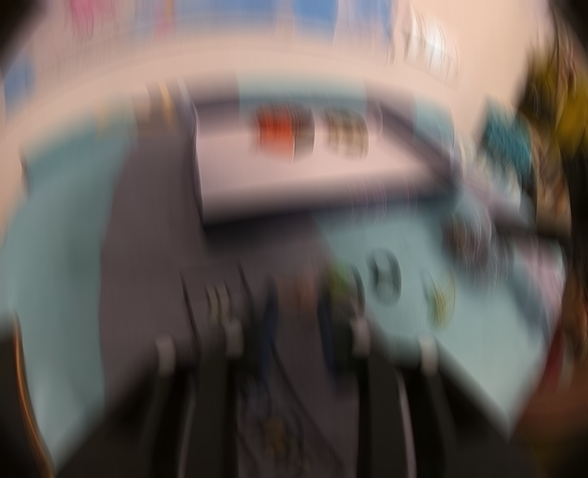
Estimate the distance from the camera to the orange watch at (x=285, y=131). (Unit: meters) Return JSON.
{"result_m": 0.229}

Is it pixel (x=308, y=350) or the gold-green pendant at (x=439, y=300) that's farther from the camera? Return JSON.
{"result": "gold-green pendant at (x=439, y=300)"}

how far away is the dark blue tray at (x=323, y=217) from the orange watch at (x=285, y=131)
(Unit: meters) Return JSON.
{"result_m": 0.121}

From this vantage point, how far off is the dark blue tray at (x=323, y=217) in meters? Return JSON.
{"result_m": 0.171}

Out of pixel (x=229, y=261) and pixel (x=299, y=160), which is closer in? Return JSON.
{"result": "pixel (x=229, y=261)"}

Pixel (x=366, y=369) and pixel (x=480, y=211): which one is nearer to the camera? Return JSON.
{"result": "pixel (x=366, y=369)"}

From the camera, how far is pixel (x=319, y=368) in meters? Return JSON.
{"result_m": 0.105}

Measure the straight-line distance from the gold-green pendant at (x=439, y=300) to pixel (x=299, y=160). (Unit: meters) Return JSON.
{"result_m": 0.187}

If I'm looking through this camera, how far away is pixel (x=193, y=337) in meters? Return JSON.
{"result_m": 0.105}

